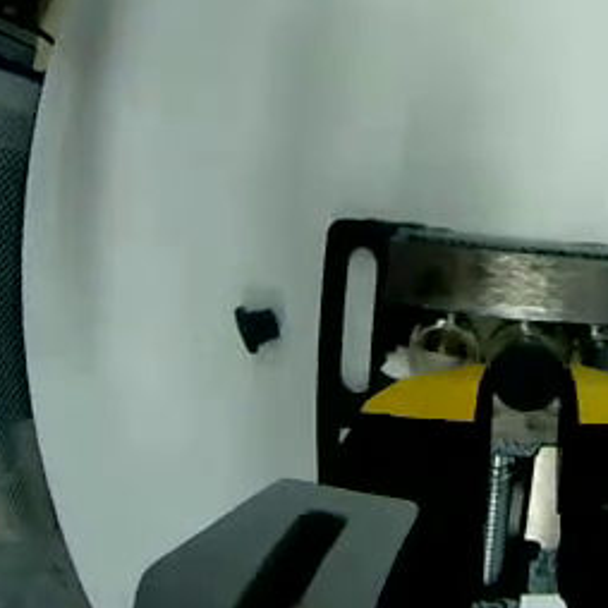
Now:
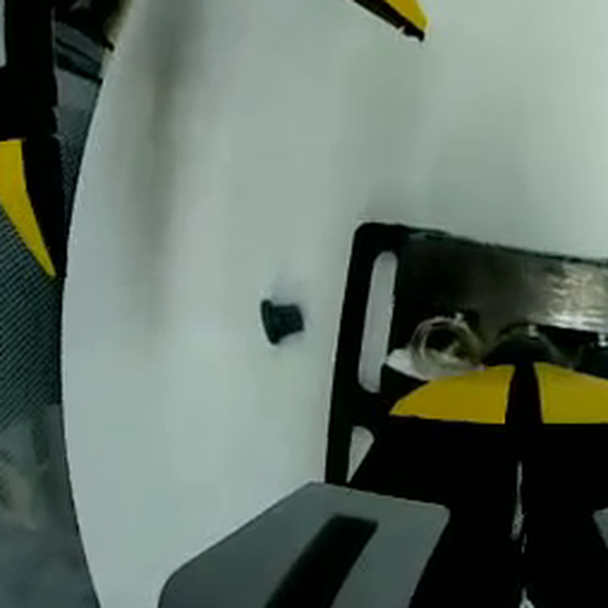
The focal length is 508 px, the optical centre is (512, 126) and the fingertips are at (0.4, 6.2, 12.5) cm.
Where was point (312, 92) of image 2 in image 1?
[262, 77]
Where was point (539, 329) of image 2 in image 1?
[532, 324]
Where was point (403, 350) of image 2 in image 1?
[396, 353]
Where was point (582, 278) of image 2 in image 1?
[573, 271]
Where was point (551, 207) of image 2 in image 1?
[524, 194]
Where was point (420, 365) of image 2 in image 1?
[415, 367]
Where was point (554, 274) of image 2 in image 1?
[543, 268]
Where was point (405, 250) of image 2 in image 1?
[388, 249]
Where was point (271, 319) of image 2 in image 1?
[247, 326]
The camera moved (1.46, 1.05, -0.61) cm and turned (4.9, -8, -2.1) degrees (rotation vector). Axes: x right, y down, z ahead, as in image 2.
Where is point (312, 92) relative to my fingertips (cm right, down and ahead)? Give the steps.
Same point in image 1: (262, 77)
Lens distortion: too large to triangulate
Depth ≈ 20.7 cm
Right of the camera ≈ -8.6 cm
Down from the camera ≈ -1.5 cm
From the fingertips = (right, down, depth) − fingertips = (-8.6, -1.5, 20.7) − (0.4, 6.2, 12.5) = (-9.0, -7.7, 8.2) cm
Between the fingers? no
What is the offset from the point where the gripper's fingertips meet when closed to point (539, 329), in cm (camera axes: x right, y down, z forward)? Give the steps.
Same point in image 1: (532, 324)
Lens distortion: small
With the camera's turn undone = (532, 324) rotated by (-4.9, 8, 2.1) degrees = (598, 381)
Shift in x = 598 − 539 = 59 px
Pixels from centre = 598 − 512 = 86 px
Depth = (focal length × move right − pixels from centre × move ahead) ÷ shift = (508 × 1.46 − 86 × (-0.61)) ÷ 59 = (741.68 − (-52.46)) ÷ 59 = 794.14 ÷ 59 = 13.5 cm
Right of the camera ≈ 0.8 cm
Down from the camera ≈ 5.7 cm
From the fingertips = (right, down, depth) − fingertips = (0.8, 5.7, 13.5) − (0.4, 6.2, 12.5) = (0.4, -0.5, 1.0) cm
Between the fingers? maybe
